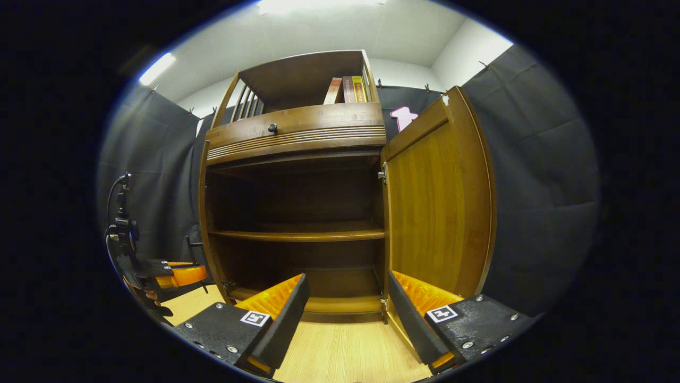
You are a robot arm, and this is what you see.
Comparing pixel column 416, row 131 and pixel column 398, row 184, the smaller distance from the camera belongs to pixel column 416, row 131.
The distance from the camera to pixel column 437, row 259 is 7.0 inches.
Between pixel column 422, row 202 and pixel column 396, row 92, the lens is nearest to pixel column 422, row 202.
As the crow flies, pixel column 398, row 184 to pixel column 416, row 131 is 5.1 inches.
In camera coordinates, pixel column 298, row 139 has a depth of 15.0 inches.
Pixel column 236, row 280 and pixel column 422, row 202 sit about 26.8 inches from each other.
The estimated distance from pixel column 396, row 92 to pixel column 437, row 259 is 48.4 inches.
